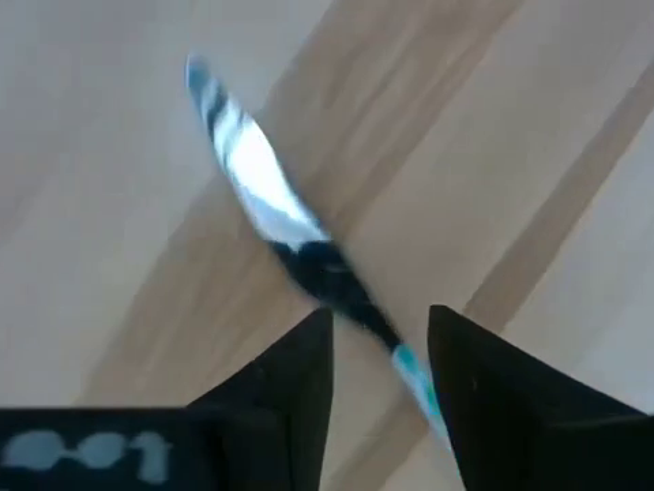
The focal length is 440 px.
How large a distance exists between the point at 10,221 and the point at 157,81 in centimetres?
6.6

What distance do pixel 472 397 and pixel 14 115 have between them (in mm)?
156

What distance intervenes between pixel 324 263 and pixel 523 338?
0.230 ft

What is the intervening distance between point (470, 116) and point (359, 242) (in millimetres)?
53

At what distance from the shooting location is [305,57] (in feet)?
0.450

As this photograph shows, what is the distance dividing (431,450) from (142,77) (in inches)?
6.03

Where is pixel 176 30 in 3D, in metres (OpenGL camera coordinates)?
(-0.046, 0.066, -0.138)

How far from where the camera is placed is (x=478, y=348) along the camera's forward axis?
3.12 inches

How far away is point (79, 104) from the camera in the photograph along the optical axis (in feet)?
0.464

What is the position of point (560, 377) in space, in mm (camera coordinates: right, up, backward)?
(37, -21, -69)

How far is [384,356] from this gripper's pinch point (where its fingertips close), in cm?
3.9

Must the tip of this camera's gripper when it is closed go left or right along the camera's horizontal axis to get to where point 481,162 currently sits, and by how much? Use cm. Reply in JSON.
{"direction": "right", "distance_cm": 3.4}

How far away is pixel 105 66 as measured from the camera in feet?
0.459

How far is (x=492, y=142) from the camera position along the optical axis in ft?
0.450

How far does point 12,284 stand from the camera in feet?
0.486

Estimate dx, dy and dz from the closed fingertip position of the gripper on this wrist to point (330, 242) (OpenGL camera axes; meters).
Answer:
(-0.013, 0.021, -0.031)

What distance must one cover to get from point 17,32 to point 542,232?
0.580 feet

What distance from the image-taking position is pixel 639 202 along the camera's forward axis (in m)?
0.137

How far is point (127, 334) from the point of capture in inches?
5.82

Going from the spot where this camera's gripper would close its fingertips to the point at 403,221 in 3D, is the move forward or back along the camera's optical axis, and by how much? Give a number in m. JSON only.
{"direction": "forward", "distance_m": 0.032}

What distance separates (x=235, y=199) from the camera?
0.142 metres

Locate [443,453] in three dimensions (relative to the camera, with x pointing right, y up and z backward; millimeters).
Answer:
(39, -70, -146)
